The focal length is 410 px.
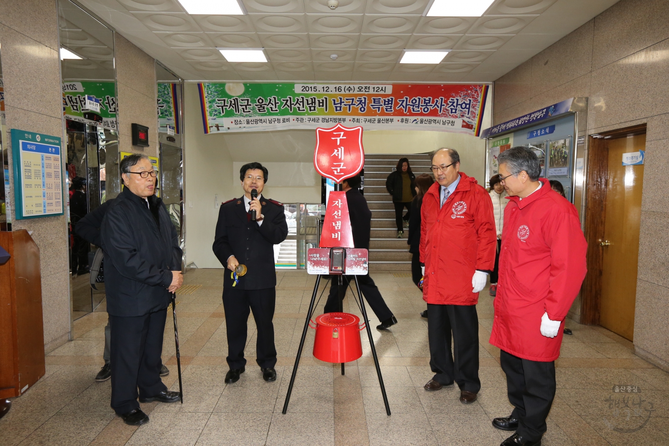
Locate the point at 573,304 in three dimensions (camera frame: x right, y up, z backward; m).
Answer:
(2.69, -0.91, -4.55)

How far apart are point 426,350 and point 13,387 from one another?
10.3ft

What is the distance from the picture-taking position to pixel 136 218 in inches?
96.3

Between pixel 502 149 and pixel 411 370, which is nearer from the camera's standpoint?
pixel 411 370

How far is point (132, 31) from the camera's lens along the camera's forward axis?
15.7 ft

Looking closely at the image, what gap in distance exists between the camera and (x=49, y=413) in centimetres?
259

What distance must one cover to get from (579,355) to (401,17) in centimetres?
376

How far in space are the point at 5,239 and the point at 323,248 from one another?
215 cm

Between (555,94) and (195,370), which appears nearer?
(195,370)

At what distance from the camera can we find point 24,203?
319cm

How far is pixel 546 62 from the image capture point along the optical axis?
5.13 m

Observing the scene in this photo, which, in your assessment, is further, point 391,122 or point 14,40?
point 391,122

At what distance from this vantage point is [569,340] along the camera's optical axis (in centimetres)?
396

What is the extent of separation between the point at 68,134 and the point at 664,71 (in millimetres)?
5302

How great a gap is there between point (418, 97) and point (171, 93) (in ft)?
13.0

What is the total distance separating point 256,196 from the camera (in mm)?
2898

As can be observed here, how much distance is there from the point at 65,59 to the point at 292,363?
11.5 feet

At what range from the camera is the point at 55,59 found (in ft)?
12.0

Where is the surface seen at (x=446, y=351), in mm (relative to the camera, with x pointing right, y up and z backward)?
(812, -935, -2947)

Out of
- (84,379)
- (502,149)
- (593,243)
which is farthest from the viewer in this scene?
(502,149)

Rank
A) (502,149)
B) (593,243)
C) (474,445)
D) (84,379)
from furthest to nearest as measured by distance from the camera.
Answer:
(502,149) → (593,243) → (84,379) → (474,445)

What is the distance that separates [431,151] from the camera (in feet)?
36.4

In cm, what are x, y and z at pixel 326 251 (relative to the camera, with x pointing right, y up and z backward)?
(-5, -18, -255)
